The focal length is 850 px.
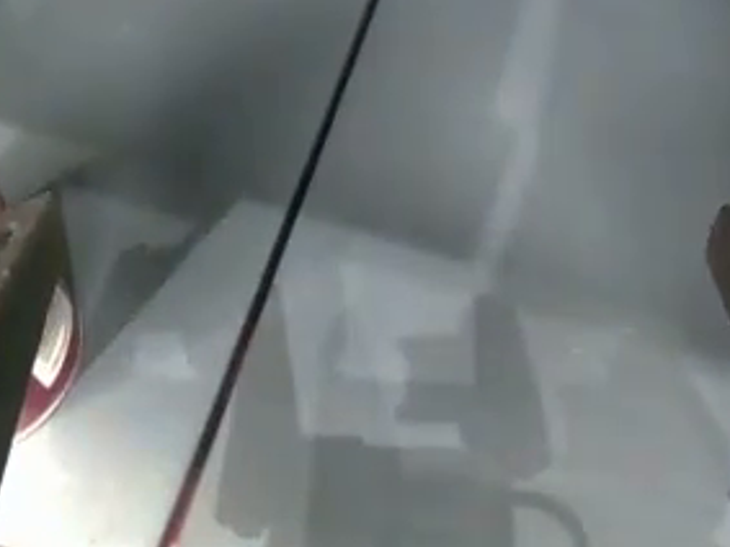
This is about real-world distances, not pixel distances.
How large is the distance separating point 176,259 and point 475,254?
0.104 m

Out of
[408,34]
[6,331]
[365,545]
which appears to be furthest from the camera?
[408,34]

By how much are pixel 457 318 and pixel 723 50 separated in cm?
15.8

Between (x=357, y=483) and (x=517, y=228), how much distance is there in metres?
0.107

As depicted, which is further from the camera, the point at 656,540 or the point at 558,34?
the point at 558,34

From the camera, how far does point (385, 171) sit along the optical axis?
0.310 meters

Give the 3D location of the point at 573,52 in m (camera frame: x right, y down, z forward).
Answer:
(0.083, -0.088, 0.338)

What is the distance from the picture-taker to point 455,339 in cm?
28.1

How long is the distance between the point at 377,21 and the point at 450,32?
0.030 m

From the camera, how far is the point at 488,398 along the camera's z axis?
27.2cm

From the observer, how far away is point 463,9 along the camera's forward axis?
346 mm

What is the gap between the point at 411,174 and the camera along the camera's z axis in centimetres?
31.0

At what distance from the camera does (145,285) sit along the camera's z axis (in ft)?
0.940

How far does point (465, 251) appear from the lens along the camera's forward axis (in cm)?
29.6

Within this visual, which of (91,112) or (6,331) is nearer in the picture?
(6,331)

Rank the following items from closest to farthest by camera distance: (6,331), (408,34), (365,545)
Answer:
1. (6,331)
2. (365,545)
3. (408,34)

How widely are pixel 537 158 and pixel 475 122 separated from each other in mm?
27

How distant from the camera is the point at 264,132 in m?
0.314

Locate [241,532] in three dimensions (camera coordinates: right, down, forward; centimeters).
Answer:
(-3.7, 7.7, 25.0)

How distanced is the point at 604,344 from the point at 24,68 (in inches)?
9.36

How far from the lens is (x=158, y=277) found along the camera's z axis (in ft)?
0.945

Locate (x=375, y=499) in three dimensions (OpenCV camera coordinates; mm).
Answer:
(3, 68, 255)
